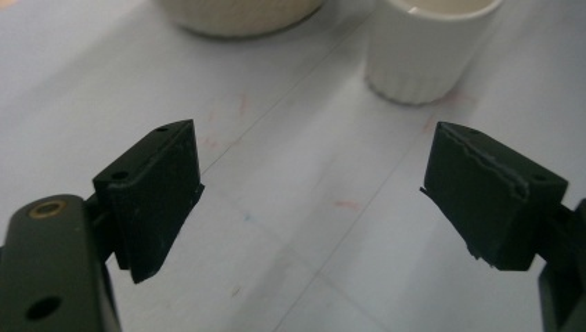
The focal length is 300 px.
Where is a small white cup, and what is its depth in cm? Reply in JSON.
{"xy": [427, 33], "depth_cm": 15.4}
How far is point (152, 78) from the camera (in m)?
0.237
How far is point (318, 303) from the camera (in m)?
0.149
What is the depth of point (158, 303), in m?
0.153
